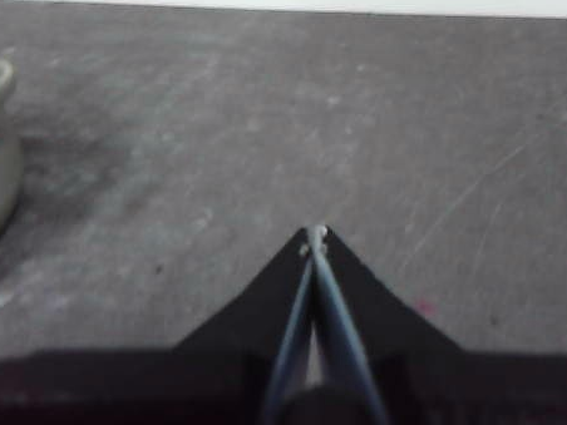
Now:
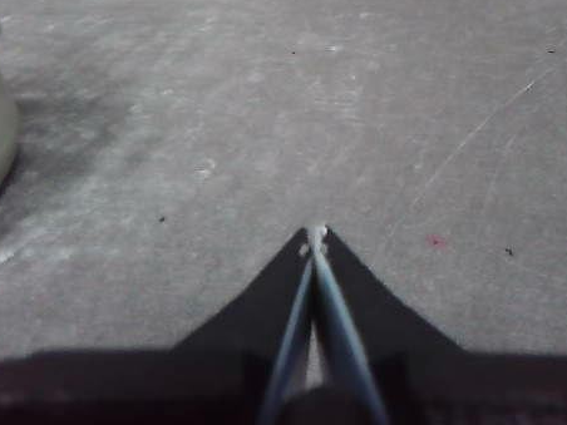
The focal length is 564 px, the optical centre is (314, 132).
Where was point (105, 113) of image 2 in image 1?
[106, 155]
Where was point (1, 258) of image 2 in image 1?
[0, 302]
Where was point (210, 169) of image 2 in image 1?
[207, 220]
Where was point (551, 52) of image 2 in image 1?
[540, 117]
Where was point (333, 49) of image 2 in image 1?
[330, 101]
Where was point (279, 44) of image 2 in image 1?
[278, 93]
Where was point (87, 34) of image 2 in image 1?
[90, 71]
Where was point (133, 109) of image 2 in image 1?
[134, 153]
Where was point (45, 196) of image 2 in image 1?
[45, 239]
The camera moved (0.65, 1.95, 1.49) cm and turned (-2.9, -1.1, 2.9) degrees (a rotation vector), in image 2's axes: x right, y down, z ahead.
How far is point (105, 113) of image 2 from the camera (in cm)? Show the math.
In image 1: (106, 155)
Lens distortion: small
With the camera's turn undone = (106, 155) rotated by (2.9, 1.1, -2.9) degrees = (119, 137)
Shift in y = 137 − 113 = 24 px
Pixels from centre = 137 − 132 = 5 px
Depth = (focal length × move down − pixels from centre × move ahead) / shift = (564 × 1.95 − 5 × 1.49) / 24 = (1099.8 − 7.45) / 24 = 1092.35 / 24 = 45.5 cm
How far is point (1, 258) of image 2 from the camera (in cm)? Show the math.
In image 1: (0, 302)
Lens distortion: small
With the camera's turn undone = (0, 302) rotated by (2.9, 1.1, -2.9) degrees = (26, 285)
Shift in y = 285 − 258 = 27 px
Pixels from centre = 285 − 132 = 153 px
Depth = (focal length × move down − pixels from centre × move ahead) / shift = (564 × 1.95 − 153 × 1.49) / 27 = (1099.8 − 227.97) / 27 = 871.83 / 27 = 32.3 cm
